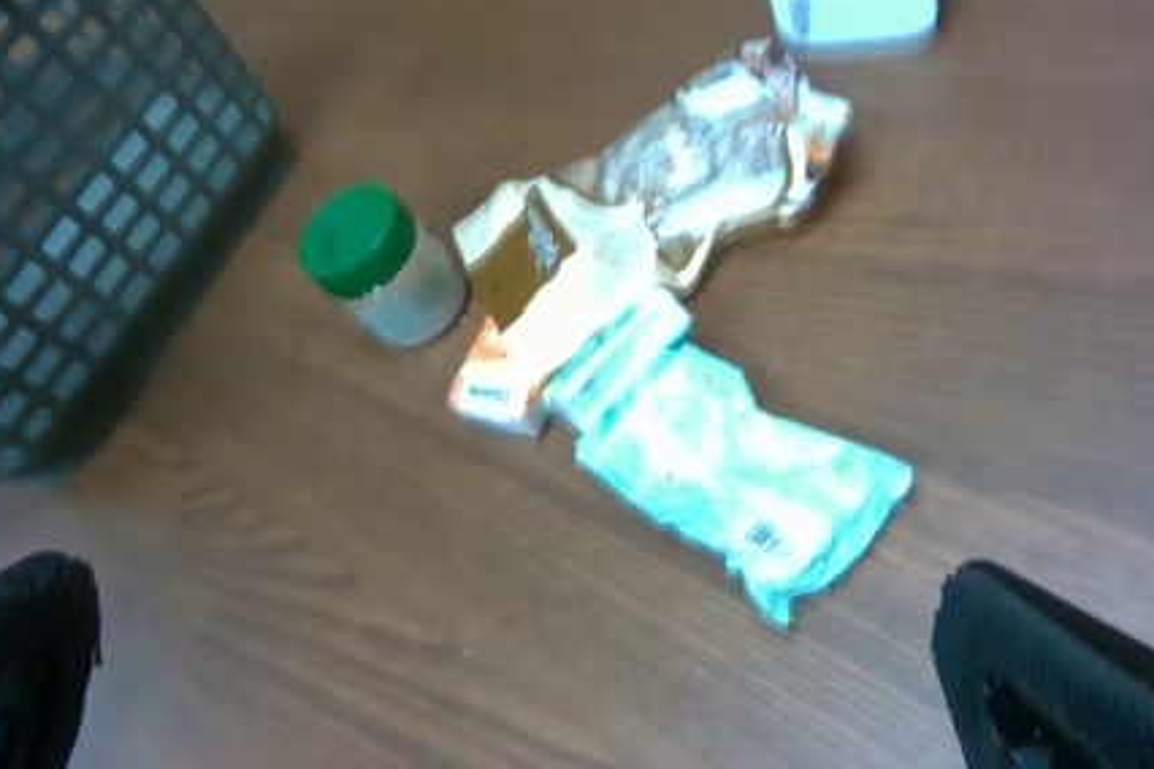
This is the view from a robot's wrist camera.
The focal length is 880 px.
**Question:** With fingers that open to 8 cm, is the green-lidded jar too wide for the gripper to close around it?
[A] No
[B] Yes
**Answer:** [A] No

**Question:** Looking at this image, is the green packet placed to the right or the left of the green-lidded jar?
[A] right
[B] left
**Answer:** [A] right

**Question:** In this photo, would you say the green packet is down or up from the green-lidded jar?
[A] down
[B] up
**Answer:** [A] down

